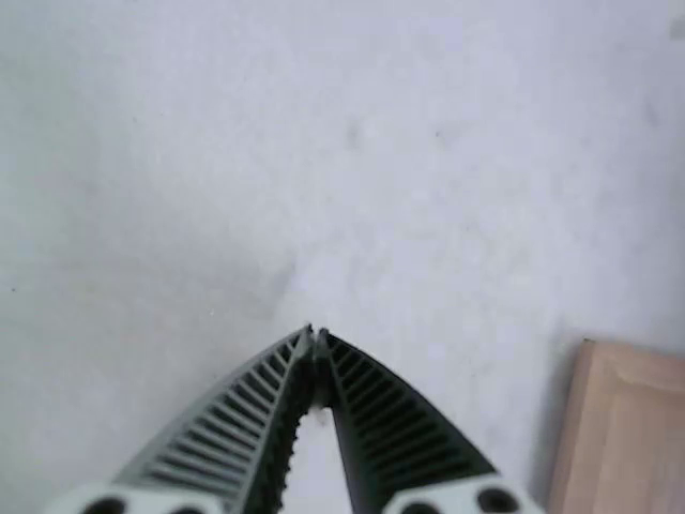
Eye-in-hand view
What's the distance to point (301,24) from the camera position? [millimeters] About 148mm.
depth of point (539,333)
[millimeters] That's 148mm.
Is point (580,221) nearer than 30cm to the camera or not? Yes
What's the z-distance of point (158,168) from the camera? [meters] Estimated at 0.148m.
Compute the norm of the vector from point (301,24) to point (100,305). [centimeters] Best guess: 10.5cm.
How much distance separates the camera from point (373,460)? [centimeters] Looks like 9.1cm.
